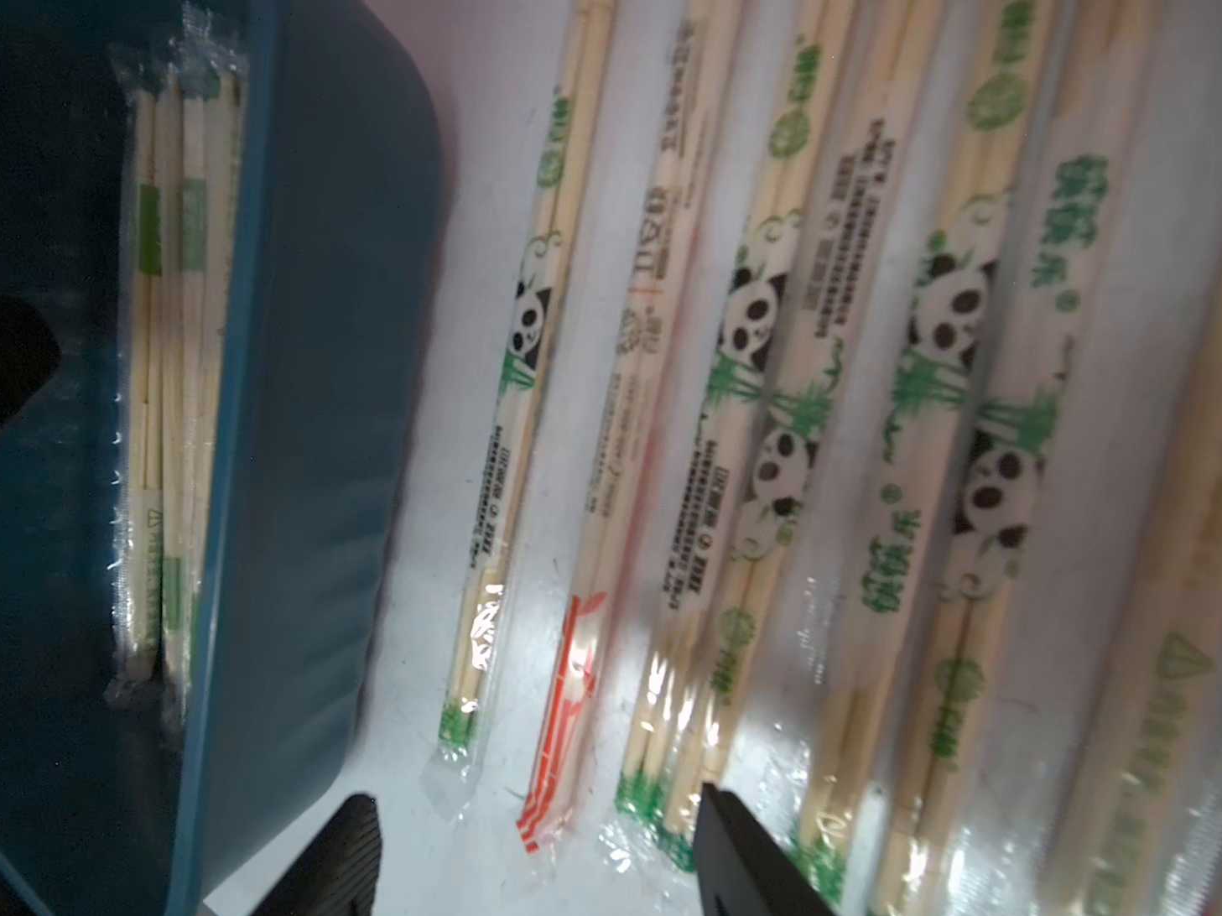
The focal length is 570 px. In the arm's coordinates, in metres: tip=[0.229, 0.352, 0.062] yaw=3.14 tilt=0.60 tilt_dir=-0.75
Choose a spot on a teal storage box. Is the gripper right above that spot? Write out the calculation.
Teal storage box: at (111, 823)
Where the gripper would land: (641, 714)
Offset right in the picture ~ -0.161 m
Offset up in the picture ~ -0.050 m
Picture right, in the arm's axes = (cos(yaw), sin(yaw)) = (cos(3.14), sin(3.14)) = (-1.000, 0.002)
Picture up, in the arm's axes = (-sin(yaw), cos(yaw)) = (-0.002, -1.000)
Move = offset right * picture right + offset up * picture up = -0.161 * (-1.000, 0.002) + (-0.050) * (-0.002, -1.000) = (0.161, 0.050) m
Target = tip + move = (0.229, 0.352) + (0.161, 0.050) = (0.390, 0.402) m
Distance to move = sqrt(0.161**2 + 0.050**2) = 0.169 m
Lined up (within 0.02 m)? 0.169 >= 0.02, so no
